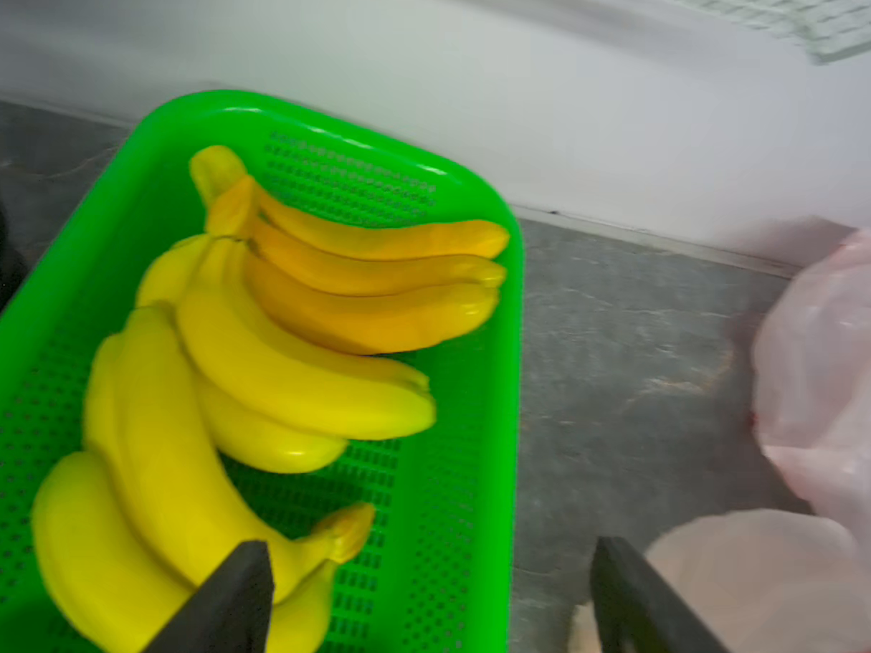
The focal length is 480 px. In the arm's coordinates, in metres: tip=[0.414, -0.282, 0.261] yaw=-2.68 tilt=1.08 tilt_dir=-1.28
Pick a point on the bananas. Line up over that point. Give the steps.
Bananas: at (265, 363)
Spot straight below the gripper: (314, 611)
Error right in the picture: about -0.043 m
Error up in the picture: about 0.106 m
Picture right, in the arm's axes = (cos(yaw), sin(yaw)) = (cos(-2.68), sin(-2.68)) = (-0.895, -0.445)
Picture up, in the arm's axes = (-sin(yaw), cos(yaw)) = (0.445, -0.895)
Move = error right * picture right + error up * picture up = -0.043 * (-0.895, -0.445) + 0.106 * (0.445, -0.895) = (0.086, -0.076) m
New position = tip + move = (0.414, -0.282) + (0.086, -0.076) = (0.500, -0.358) m
Distance to move = sqrt(0.086^2 + (-0.076)^2) = 0.115 m
Lined up to begin with (within 0.02 m)? 0.115 >= 0.02, so no
